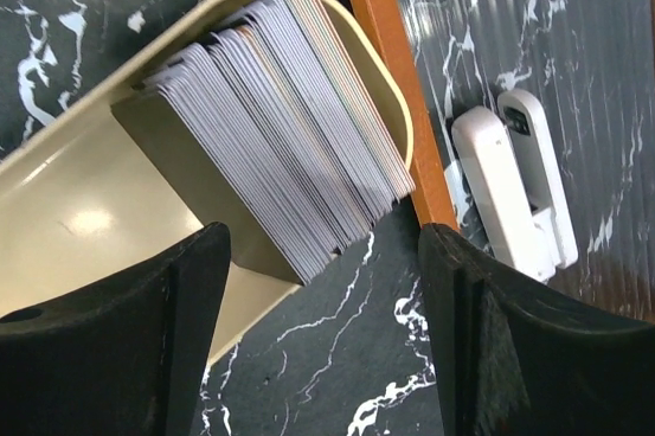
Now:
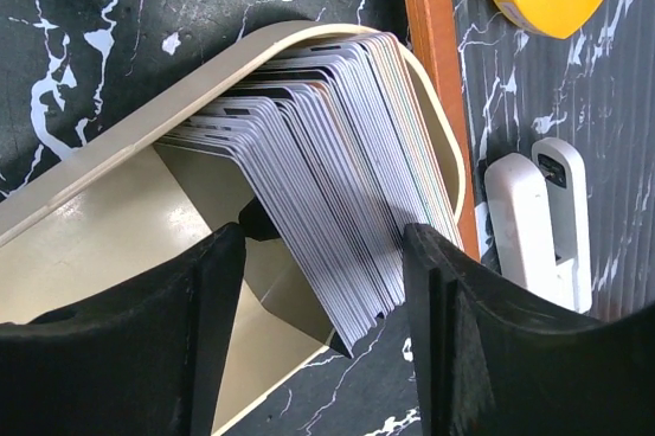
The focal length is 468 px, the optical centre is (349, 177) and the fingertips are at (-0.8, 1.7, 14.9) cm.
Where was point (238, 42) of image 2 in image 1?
[189, 11]
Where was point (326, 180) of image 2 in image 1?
[261, 116]
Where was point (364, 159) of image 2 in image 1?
[296, 96]
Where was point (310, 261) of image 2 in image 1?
[255, 193]
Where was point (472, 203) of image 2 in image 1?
[432, 154]
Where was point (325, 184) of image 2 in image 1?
[260, 120]
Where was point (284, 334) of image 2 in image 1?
[259, 283]
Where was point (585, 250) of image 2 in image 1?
[561, 197]
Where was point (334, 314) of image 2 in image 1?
[289, 246]
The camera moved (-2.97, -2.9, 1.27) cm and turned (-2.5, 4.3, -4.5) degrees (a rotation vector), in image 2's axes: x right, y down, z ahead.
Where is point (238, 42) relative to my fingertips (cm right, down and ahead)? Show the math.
Match in image 1: (189, 11)
Lens distortion: small
With the camera's turn undone = (189, 11) rotated by (2.5, -4.3, 4.5) degrees = (161, -32)
Shift in x = 161 - 238 = -77 px
Pixels from centre = 161 - 349 = -188 px
Depth = (focal length · move right - pixels from centre · move ahead) / shift = (468 · (-2.97) - (-188) · 1.27) / (-77) = (-1389.96 - (-238.76)) / (-77) = -1151.2 / (-77) = 15.0 cm
Right of the camera = (x - centre x) · depth / focal length = (238 - 349) · 15.0 / 468 = -3.6 cm
Down from the camera = (y - centre y) · depth / focal length = (42 - 177) · 15.0 / 468 = -4.3 cm
From the fingertips = (right, down, depth) - fingertips = (-3.6, -4.3, 15.0) - (-0.8, 1.7, 14.9) = (-2.8, -6.0, 0.1) cm
Between the fingers? no
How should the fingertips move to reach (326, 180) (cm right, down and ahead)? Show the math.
Match in image 1: (261, 116)
Lens distortion: small
With the camera's turn undone = (261, 116) rotated by (2.5, -4.3, 4.5) degrees = (229, 86)
Shift in x = 229 - 326 = -97 px
Pixels from centre = 229 - 349 = -120 px
Depth = (focal length · move right - pixels from centre · move ahead) / shift = (468 · (-2.97) - (-120) · 1.27) / (-97) = (-1389.96 - (-152.4)) / (-97) = -1237.56 / (-97) = 12.8 cm
Right of the camera = (x - centre x) · depth / focal length = (326 - 349) · 12.8 / 468 = -0.6 cm
Down from the camera = (y - centre y) · depth / focal length = (180 - 177) · 12.8 / 468 = 0.1 cm
From the fingertips = (right, down, depth) - fingertips = (-0.6, 0.1, 12.8) - (-0.8, 1.7, 14.9) = (0.2, -1.6, -2.1) cm
Between the fingers? no
